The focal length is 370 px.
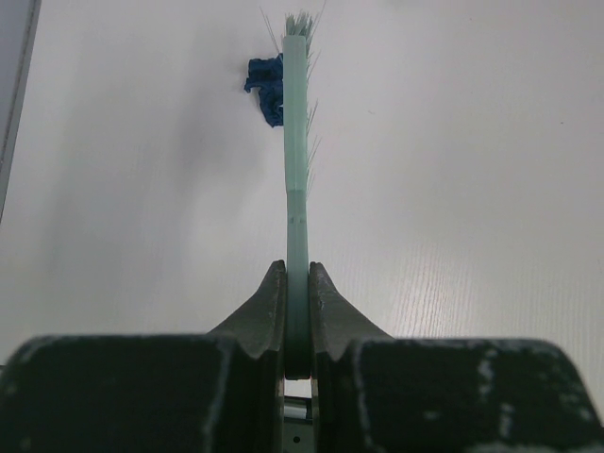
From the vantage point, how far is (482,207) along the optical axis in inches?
14.70

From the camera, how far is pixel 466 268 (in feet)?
1.209

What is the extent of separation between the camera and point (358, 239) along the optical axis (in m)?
0.366

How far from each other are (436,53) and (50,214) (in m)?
0.421

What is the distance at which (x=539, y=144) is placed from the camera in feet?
1.247

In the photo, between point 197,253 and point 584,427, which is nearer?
point 584,427

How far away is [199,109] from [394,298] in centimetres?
26.9

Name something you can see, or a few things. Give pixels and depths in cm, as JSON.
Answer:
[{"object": "green brush", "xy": [297, 142], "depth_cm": 15.0}, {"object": "white worktop", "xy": [472, 189], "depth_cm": 37.4}, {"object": "crumpled dark blue paper scraps", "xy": [266, 79], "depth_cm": 35.3}]

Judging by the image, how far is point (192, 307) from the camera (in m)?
0.355

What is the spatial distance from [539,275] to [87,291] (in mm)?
448

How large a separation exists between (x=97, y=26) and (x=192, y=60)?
102mm

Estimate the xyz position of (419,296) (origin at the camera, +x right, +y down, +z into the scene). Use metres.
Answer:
(0.113, 0.067, 0.365)

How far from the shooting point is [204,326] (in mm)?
354

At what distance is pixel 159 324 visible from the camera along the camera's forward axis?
13.87 inches

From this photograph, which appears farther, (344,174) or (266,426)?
(344,174)

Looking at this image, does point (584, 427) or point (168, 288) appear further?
point (168, 288)

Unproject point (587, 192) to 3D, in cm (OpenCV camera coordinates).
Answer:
(29.4, -3.9, 38.0)

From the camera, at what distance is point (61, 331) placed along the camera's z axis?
34.8cm
